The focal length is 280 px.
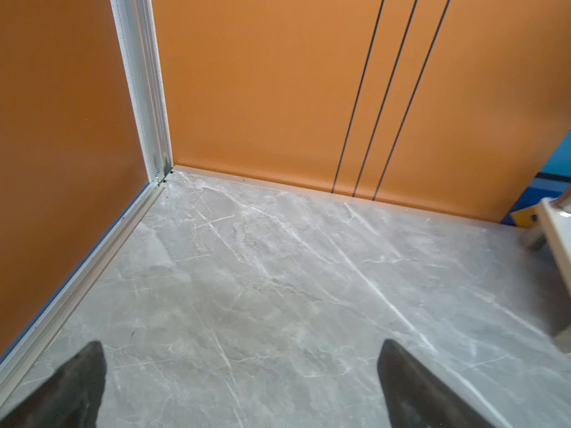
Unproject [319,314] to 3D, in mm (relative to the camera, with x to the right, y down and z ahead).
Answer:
(35, 107, 337)

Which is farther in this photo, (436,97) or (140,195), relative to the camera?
(140,195)

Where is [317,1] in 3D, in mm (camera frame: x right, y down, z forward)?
(39, -260, 362)

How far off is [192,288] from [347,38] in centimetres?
37.0

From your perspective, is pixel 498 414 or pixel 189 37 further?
pixel 189 37

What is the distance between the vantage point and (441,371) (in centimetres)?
31.6

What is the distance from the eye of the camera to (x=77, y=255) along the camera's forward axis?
0.336 m

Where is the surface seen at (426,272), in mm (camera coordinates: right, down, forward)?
(180, 70, 407)

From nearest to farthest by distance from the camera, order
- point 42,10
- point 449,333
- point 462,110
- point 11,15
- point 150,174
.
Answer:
point 11,15 < point 42,10 < point 449,333 < point 462,110 < point 150,174

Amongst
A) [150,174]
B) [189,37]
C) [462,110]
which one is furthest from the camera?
[150,174]

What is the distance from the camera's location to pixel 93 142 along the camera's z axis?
0.339m

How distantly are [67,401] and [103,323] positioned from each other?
0.878 ft

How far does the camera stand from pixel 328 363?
30.0 centimetres

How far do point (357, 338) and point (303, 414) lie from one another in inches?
3.70

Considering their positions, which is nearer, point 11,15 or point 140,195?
point 11,15

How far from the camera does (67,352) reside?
260 mm

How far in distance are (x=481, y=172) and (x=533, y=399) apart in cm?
29.2

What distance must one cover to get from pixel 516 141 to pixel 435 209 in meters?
0.142

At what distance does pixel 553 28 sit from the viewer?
36.7 cm

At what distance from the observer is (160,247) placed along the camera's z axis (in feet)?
1.211

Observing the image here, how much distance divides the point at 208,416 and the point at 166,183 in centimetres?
34.8

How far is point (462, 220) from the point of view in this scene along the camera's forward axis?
0.503 m

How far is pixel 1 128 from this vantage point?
219 mm
